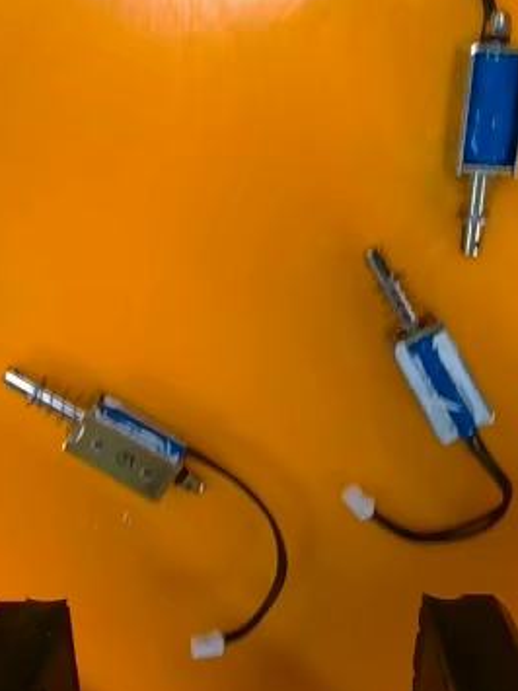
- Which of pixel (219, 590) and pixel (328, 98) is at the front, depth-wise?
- pixel (328, 98)
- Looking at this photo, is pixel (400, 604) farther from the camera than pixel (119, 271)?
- yep
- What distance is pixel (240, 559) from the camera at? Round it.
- 0.23 m
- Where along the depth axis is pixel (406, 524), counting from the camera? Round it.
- 0.23 m
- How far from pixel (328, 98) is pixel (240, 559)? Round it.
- 0.13 m
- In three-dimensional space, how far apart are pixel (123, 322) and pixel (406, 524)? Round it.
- 0.10 m
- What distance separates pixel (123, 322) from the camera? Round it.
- 0.21 m
